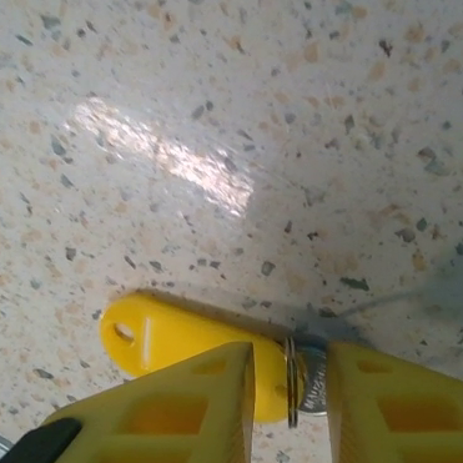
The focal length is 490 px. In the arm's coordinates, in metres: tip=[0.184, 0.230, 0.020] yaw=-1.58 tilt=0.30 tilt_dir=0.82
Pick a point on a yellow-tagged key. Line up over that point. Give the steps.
Yellow-tagged key: at (162, 336)
Spot straight below the gripper: (299, 339)
Error right in the picture: about -0.031 m
Error up in the picture: about -0.001 m
Picture right, in the arm's axes = (cos(yaw), sin(yaw)) = (cos(-1.58), sin(-1.58)) = (-0.009, -1.000)
Picture up, in the arm's axes = (-sin(yaw), cos(yaw)) = (1.000, -0.009)
Move = error right * picture right + error up * picture up = -0.031 * (-0.009, -1.000) + (-0.001) * (1.000, -0.009) = (-0.001, 0.031) m
Goal = tip + move = (0.184, 0.230) + (-0.001, 0.031) = (0.183, 0.261) m
Length of the move = sqrt((-0.001)^2 + 0.031^2) = 0.031 m
Lined up before moving (within 0.02 m)? 0.031 >= 0.02, so no
